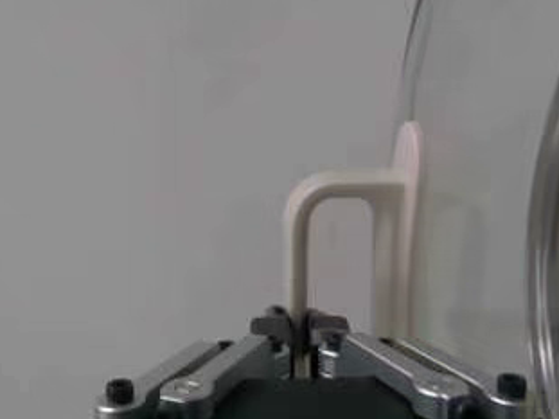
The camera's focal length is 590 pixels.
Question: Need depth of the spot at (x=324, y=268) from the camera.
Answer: 52.5 centimeters

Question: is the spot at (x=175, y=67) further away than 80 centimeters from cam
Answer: No

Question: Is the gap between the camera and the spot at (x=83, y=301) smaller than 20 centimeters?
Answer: No

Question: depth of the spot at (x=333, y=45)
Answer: 49.6 centimeters

